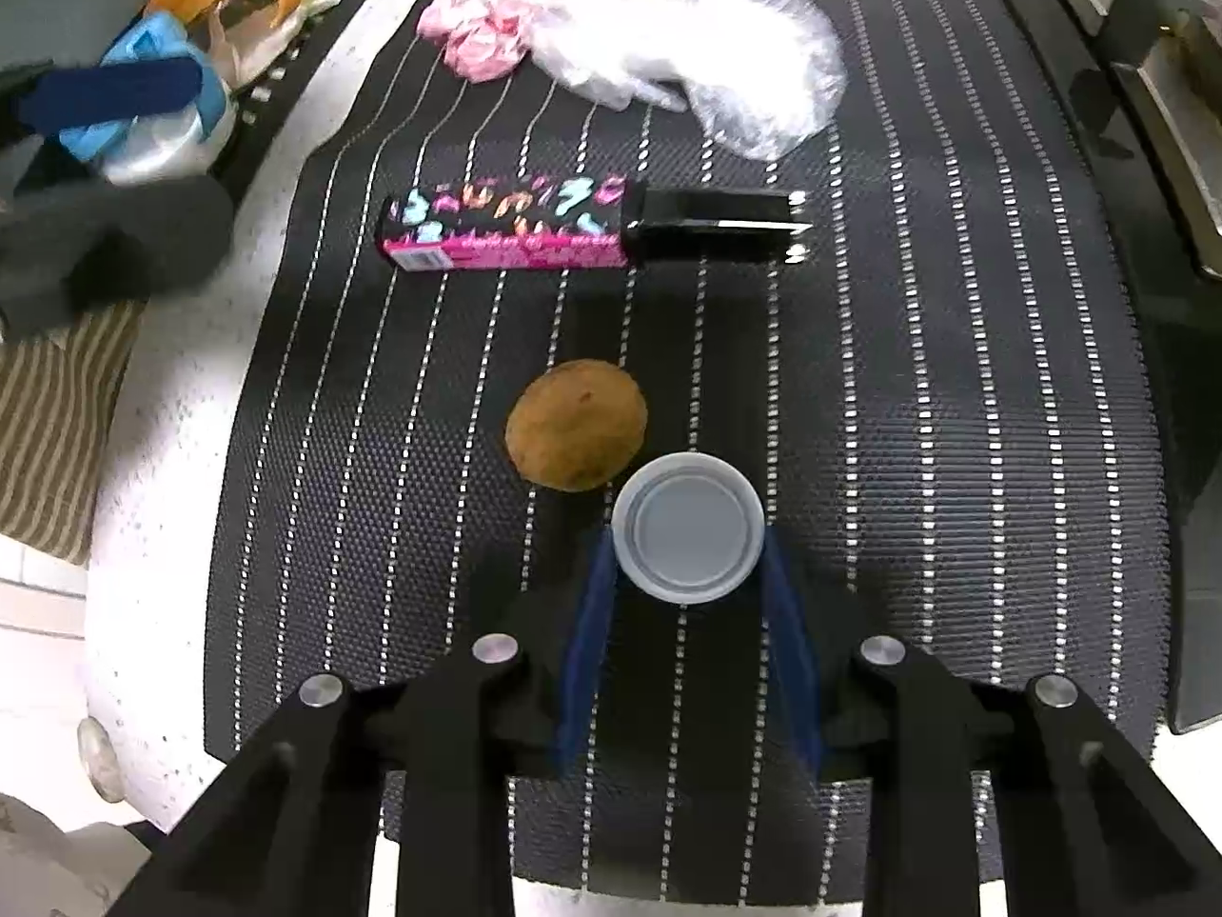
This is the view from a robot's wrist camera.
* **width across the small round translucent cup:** 3.2 centimeters.
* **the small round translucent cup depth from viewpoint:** 12.1 centimeters.
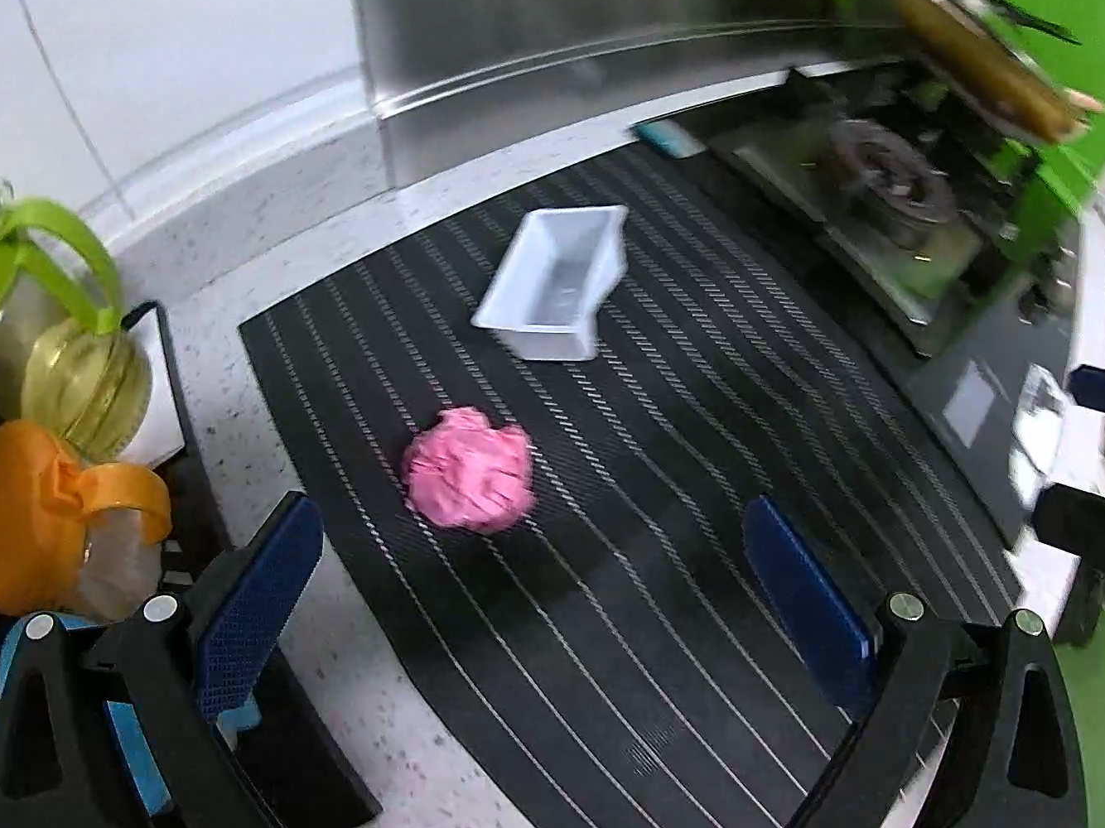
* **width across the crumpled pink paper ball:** 5.2 centimeters.
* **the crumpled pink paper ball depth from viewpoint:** 18.2 centimeters.
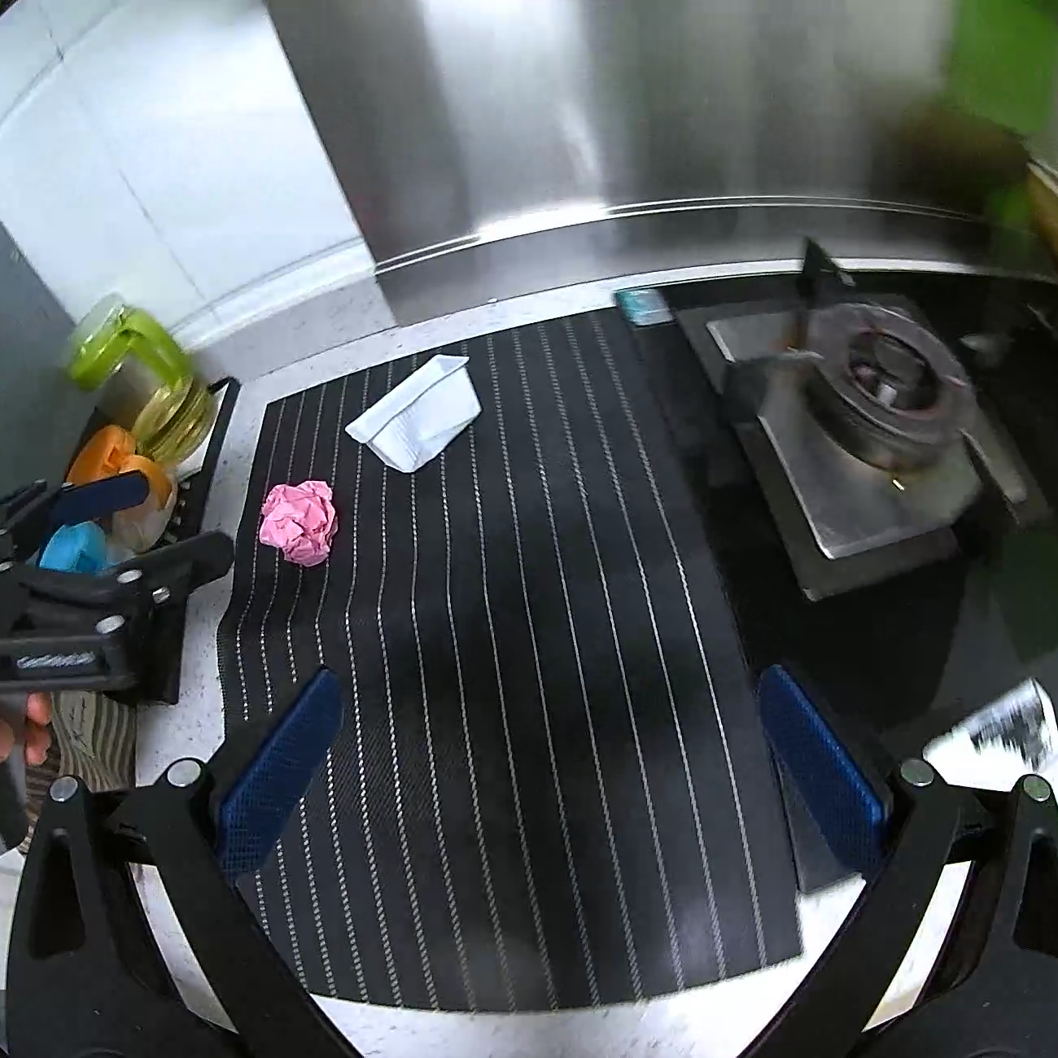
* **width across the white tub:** 7.2 centimeters.
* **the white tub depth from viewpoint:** 28.3 centimeters.
